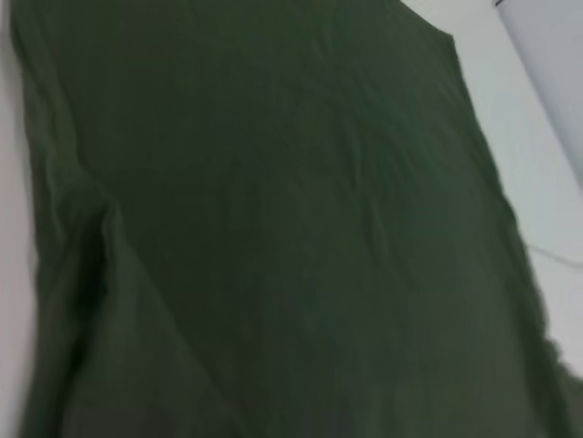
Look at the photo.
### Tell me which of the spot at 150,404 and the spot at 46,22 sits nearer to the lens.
The spot at 150,404.

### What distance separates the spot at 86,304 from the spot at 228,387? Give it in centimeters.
7.3 centimetres.

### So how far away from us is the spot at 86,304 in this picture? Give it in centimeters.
22.3 centimetres.

